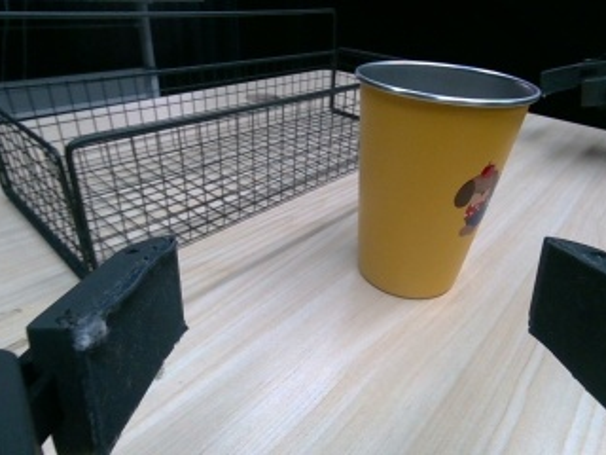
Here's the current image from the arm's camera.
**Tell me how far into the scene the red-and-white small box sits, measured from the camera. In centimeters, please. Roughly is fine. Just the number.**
Not in this picture.

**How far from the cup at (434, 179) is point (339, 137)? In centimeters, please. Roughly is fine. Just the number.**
28

